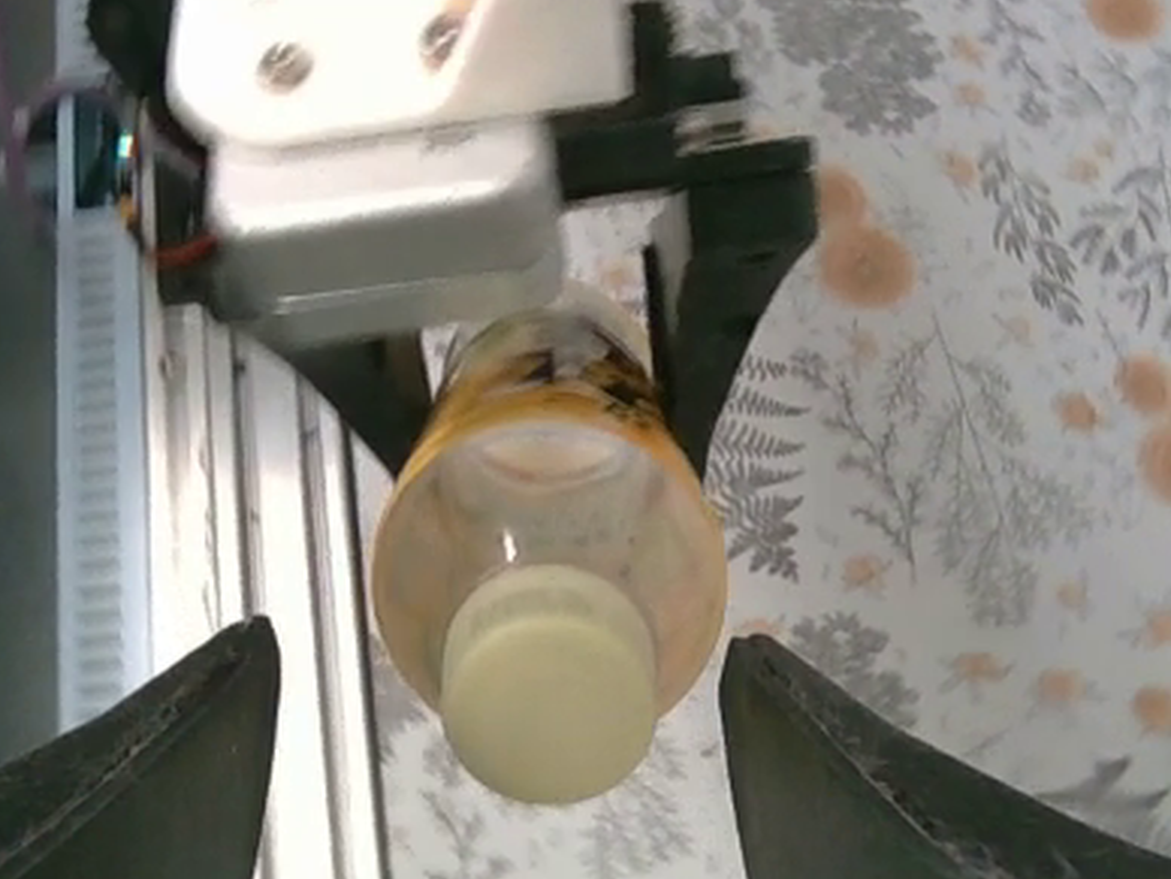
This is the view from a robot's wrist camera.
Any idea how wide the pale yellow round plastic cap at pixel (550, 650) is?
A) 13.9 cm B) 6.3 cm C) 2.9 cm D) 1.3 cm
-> C
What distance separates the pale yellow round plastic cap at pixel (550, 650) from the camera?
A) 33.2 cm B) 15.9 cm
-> B
